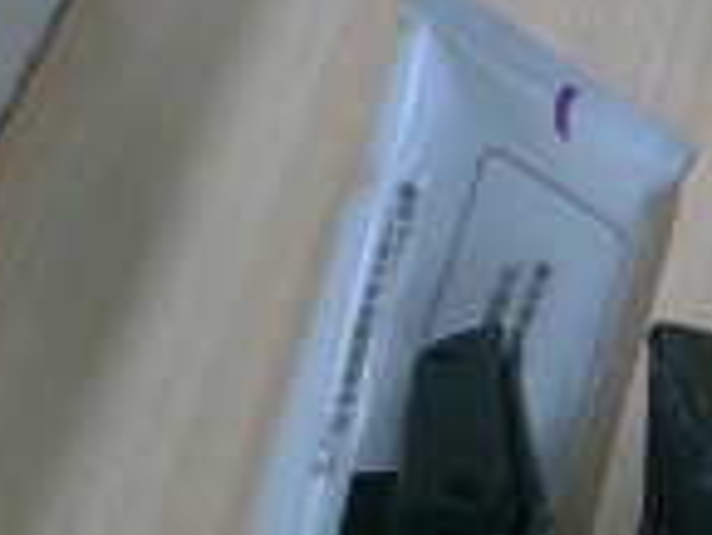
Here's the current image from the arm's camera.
what's the real distance the point at (621, 488) to the point at (680, 395) Answer: 3 cm
distance camera the point at (680, 395) Answer: 9 cm
Measure how far the point at (179, 483) and the point at (36, 454) are from each other. Answer: 2 cm
The point at (699, 449) further away than the point at (36, 454)? Answer: no
